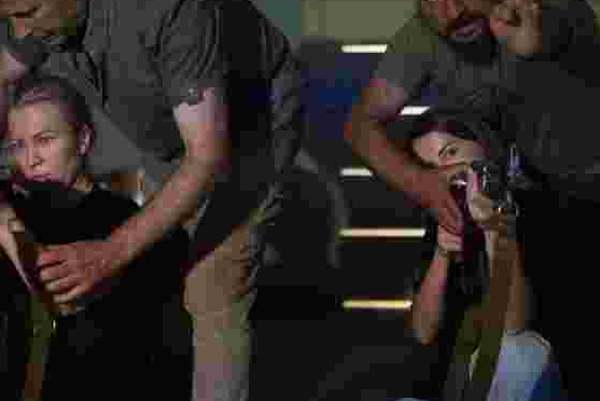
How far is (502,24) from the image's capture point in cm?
242

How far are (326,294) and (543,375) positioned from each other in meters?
3.40

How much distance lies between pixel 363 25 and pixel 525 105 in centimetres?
314

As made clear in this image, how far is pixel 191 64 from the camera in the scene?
6.61 ft

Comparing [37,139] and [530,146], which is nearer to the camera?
[37,139]

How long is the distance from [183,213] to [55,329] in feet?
1.03

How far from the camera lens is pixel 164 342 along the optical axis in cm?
244

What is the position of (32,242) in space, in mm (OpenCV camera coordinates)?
(-425, 66, 1896)

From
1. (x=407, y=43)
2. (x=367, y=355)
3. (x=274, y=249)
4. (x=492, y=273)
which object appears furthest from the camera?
(x=274, y=249)

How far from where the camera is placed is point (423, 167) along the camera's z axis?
7.78 ft

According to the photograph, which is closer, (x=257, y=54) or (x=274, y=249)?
(x=257, y=54)

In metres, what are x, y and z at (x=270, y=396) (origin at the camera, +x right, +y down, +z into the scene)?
(-0.09, 0.60, 3.68)

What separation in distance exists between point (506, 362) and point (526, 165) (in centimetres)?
57

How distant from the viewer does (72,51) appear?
2110 mm

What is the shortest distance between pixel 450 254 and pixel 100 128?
3697 millimetres

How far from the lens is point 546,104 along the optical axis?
2.59 meters

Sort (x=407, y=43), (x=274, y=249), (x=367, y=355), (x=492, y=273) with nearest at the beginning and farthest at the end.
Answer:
(x=492, y=273) → (x=407, y=43) → (x=367, y=355) → (x=274, y=249)

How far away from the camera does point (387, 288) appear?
5677 millimetres

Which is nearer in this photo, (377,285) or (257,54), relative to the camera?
(257,54)

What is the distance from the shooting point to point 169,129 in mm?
2266

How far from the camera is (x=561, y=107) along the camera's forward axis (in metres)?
2.61

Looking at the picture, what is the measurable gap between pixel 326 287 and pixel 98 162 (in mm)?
1223

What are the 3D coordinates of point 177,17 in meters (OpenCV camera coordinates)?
(-0.21, -0.31, 2.03)
